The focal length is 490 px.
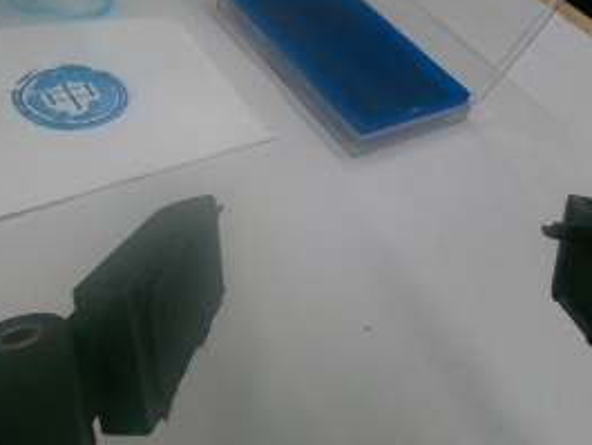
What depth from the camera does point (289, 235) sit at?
195mm

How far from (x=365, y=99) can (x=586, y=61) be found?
243 millimetres

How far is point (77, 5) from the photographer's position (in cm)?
26.4

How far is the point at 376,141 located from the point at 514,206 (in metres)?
0.077

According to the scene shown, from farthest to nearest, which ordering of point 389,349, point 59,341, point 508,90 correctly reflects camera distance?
point 508,90
point 389,349
point 59,341

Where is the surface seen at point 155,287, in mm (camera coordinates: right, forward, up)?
(-20, 72, -9)

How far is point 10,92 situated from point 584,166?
295mm

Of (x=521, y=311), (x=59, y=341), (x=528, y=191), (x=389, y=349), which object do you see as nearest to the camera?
(x=59, y=341)

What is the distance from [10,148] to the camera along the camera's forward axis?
196 millimetres

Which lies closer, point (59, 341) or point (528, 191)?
point (59, 341)

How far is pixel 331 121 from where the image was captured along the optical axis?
0.236m

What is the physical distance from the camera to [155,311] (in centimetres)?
7.2

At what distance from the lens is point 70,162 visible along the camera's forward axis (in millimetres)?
198

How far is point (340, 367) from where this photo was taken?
164 millimetres

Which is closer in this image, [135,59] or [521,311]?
[521,311]

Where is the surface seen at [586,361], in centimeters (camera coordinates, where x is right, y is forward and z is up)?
(11.6, 18.3, -5.6)

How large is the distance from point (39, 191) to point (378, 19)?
0.213 m

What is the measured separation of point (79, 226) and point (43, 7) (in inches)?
5.61

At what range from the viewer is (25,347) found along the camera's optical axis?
0.212 feet

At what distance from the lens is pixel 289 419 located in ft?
0.493

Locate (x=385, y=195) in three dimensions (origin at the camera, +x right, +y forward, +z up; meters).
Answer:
(0.042, 0.220, 0.012)

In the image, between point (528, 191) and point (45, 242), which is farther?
point (528, 191)

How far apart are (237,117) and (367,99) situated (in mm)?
64
